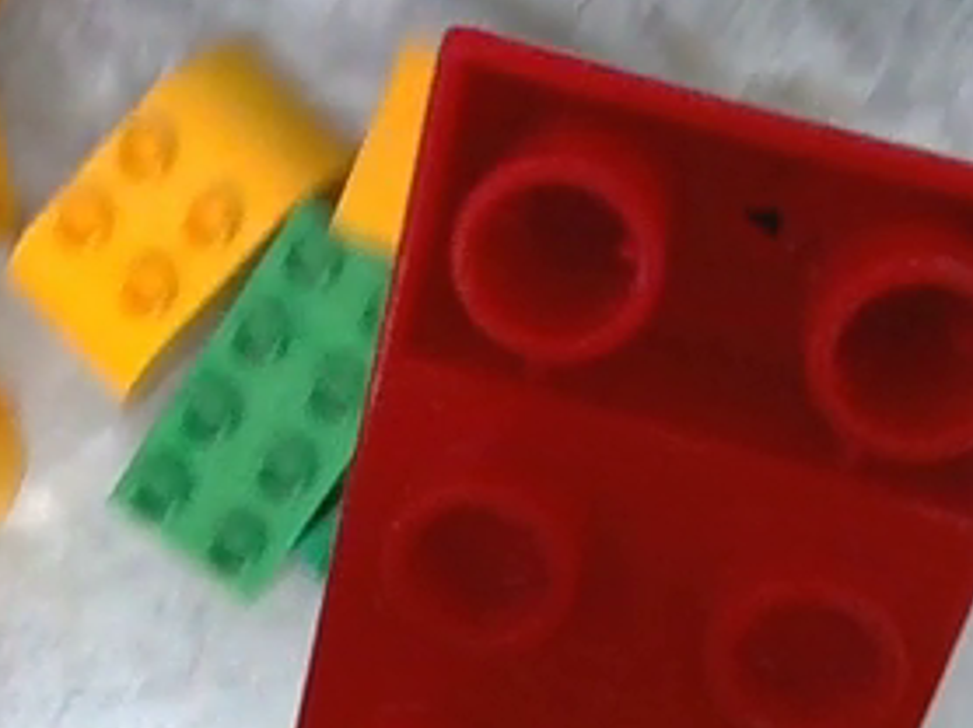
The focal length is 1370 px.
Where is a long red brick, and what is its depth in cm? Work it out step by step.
Location: (673, 530)
Edge pixels: (338, 552), (926, 710)
Span in the image = sqrt((926 - 338)^2 + (710 - 552)^2) = 609 px
Real span: about 3.2 cm
Distance = focal length * real span / span in the image = 1370 * 3.2 / 609 = 7.2 cm
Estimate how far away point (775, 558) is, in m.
0.068
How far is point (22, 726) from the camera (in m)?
0.264
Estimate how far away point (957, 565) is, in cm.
6.7
